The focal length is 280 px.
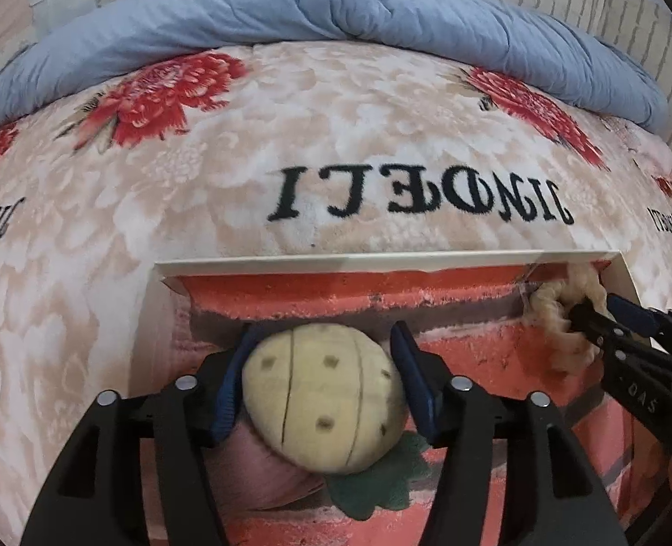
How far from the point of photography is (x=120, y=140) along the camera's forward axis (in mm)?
200

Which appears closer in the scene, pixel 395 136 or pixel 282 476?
pixel 282 476

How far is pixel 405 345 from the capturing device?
0.102m

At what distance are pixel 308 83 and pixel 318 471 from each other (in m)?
0.326

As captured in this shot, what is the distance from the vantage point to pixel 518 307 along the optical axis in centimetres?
15.0

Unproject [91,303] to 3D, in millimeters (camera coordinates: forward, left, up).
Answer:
(124, 147, -21)

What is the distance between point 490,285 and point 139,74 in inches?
20.79

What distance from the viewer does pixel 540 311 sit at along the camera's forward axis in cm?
14.4

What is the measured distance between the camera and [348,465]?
0.246 feet

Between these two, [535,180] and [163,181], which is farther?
[535,180]

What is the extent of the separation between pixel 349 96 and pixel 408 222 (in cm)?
16.8

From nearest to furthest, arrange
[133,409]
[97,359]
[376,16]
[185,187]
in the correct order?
[133,409]
[97,359]
[185,187]
[376,16]

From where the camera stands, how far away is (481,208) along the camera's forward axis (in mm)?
186

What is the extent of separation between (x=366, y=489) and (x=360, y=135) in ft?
0.763

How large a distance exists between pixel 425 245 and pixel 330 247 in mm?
58

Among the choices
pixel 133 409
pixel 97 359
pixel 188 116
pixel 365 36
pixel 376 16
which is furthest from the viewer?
pixel 365 36

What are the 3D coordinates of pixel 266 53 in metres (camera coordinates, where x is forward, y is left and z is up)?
(0.315, 0.098, 0.319)

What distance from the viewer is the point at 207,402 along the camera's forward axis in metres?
0.072

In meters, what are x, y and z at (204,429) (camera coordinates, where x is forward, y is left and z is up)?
(0.063, 0.035, -0.043)

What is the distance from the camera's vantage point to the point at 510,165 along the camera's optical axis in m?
0.220

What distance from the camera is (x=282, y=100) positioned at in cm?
23.8

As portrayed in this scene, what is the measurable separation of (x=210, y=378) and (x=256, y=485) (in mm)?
40
